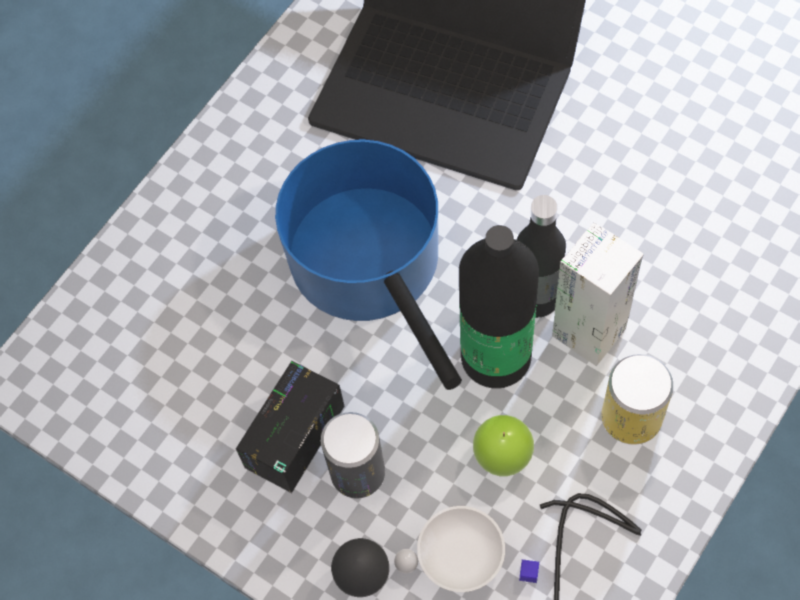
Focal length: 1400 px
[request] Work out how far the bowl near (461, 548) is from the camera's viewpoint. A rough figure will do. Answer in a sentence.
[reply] I'd estimate 5 feet.
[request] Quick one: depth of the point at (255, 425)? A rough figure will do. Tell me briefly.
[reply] Somewhere near 5 feet.
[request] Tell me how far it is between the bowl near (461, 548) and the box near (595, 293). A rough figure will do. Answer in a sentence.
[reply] They're about 1 foot apart.
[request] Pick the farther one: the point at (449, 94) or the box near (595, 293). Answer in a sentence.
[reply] I'd go with the point at (449, 94).
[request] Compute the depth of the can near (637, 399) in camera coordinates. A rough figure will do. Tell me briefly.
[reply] Approximately 5 feet.
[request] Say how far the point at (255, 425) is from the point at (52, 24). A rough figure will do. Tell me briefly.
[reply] approx 5 feet
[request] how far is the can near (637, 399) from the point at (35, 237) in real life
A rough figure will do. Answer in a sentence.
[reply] The distance is about 4 feet.
